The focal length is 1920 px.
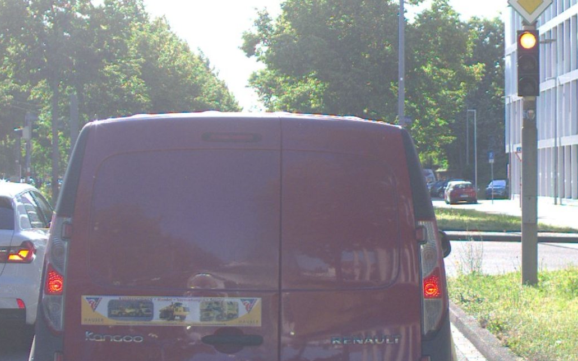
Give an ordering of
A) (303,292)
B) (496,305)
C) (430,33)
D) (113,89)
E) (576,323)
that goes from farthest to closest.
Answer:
1. (113,89)
2. (430,33)
3. (496,305)
4. (576,323)
5. (303,292)

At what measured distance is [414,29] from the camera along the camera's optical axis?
66.0 m

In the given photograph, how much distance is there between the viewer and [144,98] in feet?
254

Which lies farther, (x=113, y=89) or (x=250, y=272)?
(x=113, y=89)

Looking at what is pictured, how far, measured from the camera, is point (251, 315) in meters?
7.47

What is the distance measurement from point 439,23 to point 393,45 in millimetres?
1754

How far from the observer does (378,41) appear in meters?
66.6

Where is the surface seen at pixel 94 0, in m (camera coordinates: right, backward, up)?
(-6.87, -68.03, 6.32)

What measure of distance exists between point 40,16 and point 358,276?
61005 mm

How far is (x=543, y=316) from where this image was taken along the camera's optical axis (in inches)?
723

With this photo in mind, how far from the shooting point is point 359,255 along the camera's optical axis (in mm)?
7505

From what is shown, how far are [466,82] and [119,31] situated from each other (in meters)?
12.5

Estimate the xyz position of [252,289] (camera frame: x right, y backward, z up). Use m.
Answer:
(-0.14, -7.47, -0.42)

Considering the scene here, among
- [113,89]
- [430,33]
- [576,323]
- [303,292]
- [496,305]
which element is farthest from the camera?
[113,89]

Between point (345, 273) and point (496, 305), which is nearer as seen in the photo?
point (345, 273)

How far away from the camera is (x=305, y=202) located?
7.50 meters

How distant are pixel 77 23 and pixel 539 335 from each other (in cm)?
5351

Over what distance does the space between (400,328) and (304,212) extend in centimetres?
59

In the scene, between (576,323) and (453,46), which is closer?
(576,323)

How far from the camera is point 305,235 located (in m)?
7.49

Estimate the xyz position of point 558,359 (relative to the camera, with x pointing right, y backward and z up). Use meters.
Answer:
(2.07, -14.76, -1.37)

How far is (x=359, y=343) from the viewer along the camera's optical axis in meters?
7.50

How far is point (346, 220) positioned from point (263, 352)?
608 millimetres
